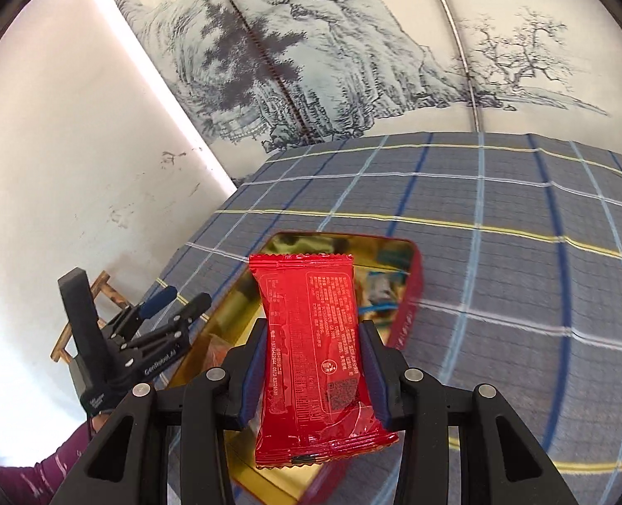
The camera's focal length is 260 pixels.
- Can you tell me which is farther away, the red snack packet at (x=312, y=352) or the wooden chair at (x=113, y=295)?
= wooden chair
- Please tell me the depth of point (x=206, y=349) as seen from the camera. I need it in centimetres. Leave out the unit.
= 23.9
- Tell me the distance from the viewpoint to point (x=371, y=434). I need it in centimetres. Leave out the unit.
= 8.7
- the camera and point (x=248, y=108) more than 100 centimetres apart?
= No.
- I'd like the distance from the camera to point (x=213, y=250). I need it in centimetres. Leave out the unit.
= 46.2
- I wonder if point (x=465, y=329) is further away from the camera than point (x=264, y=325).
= Yes.
